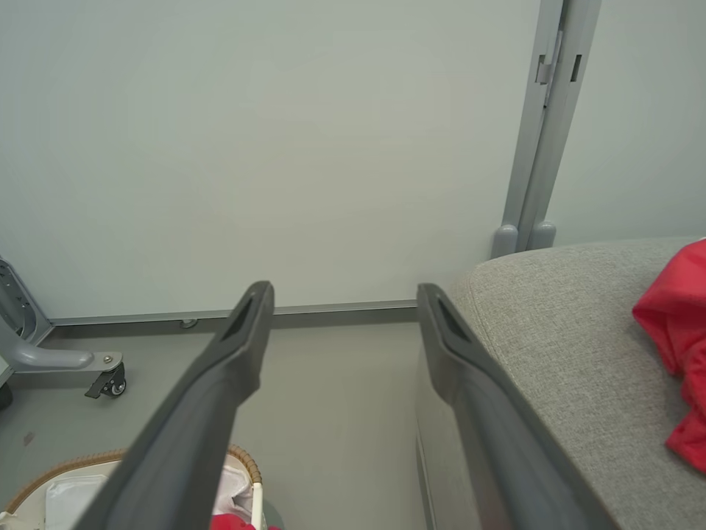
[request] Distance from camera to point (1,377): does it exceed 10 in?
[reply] Yes.
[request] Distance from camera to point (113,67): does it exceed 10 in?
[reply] Yes.
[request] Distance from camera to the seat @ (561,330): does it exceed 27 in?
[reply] No.
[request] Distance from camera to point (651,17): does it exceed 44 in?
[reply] No.
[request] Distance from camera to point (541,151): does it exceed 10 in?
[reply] Yes.
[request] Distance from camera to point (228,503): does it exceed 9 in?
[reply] Yes.
